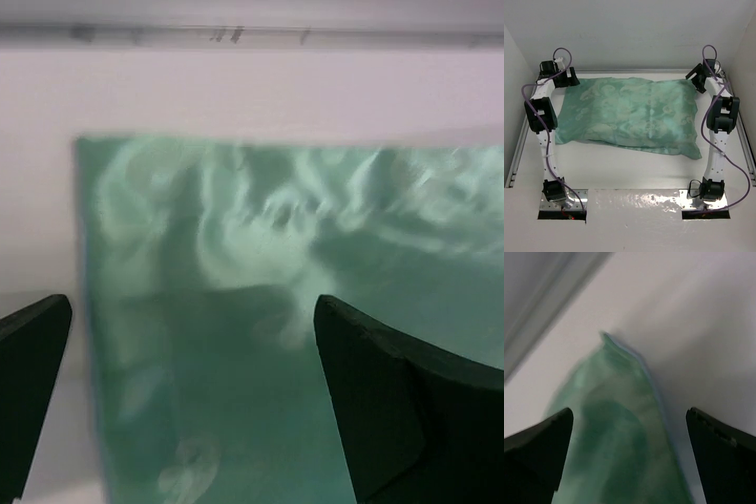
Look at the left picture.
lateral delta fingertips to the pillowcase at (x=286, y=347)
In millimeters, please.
right by 40 mm
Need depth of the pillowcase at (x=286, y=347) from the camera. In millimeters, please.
~174 mm
